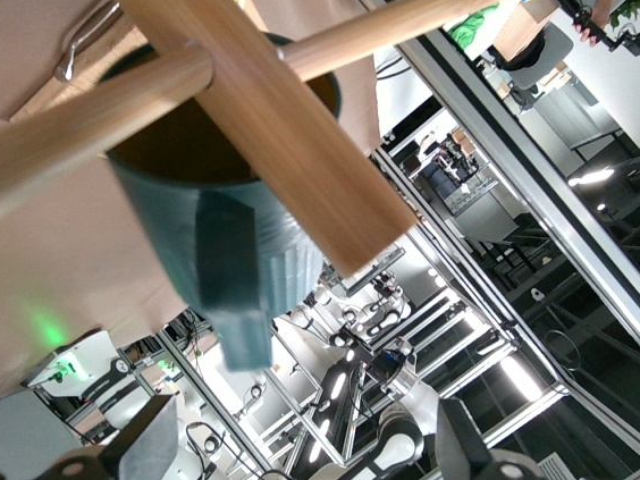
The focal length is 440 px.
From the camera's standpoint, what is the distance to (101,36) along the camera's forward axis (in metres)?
0.39

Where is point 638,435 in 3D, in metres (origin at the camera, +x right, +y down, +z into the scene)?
(0.879, 0.539, 1.155)

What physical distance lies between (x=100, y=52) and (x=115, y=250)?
0.48 meters

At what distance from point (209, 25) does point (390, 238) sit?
68 millimetres

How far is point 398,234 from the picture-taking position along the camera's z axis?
0.332 feet

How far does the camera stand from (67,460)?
10.5cm

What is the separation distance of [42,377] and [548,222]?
1.18 metres

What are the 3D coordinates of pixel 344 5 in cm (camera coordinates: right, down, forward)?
(3.4, -32.7, 62.1)

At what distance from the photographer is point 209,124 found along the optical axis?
0.444ft

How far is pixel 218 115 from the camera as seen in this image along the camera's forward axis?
11.1 cm

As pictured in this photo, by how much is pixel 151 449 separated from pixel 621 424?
1.49 meters

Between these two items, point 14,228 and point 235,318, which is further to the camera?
point 14,228

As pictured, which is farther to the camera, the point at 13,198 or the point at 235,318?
the point at 235,318

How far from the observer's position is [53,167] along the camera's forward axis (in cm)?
8.2

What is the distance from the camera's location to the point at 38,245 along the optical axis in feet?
1.99

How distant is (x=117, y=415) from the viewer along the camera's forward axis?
1104 mm

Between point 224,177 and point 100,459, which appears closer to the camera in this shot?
point 100,459

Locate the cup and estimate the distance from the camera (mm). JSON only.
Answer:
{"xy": [212, 222], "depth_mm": 129}
